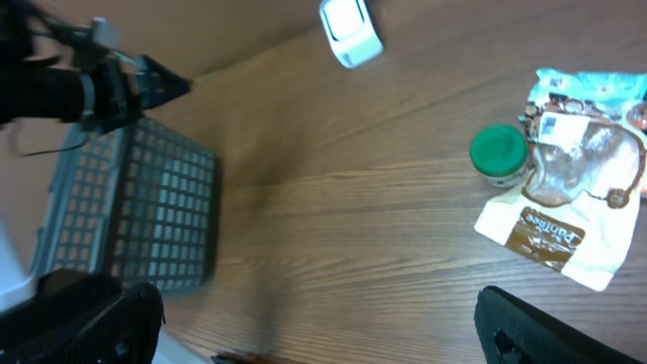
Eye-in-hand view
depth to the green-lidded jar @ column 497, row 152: 41 centimetres
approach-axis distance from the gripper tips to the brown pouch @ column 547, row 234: 27 centimetres
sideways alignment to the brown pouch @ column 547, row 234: right by 28 centimetres
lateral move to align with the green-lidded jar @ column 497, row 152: right by 22 centimetres
